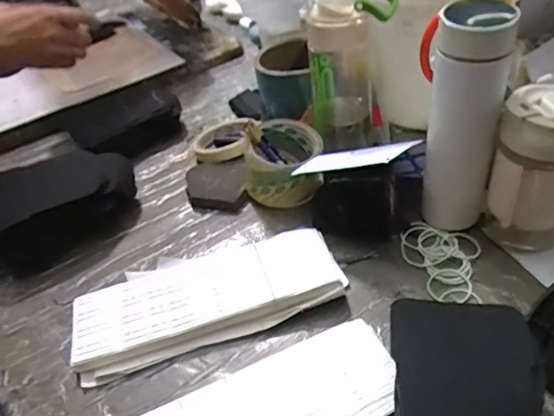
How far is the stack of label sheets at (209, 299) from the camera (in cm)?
51.6
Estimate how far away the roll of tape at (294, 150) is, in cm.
61.6
